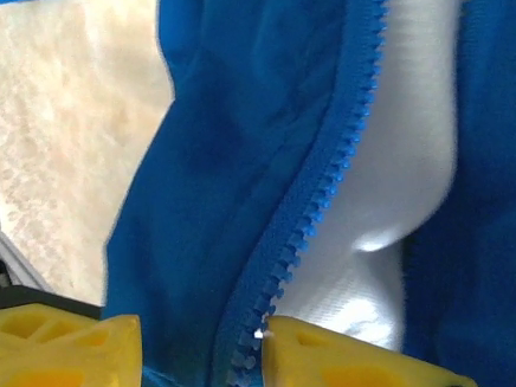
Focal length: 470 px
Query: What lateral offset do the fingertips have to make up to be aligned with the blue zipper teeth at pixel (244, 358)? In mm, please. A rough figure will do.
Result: right 8 millimetres
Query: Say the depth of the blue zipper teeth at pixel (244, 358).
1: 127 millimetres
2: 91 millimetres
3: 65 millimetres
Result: 2
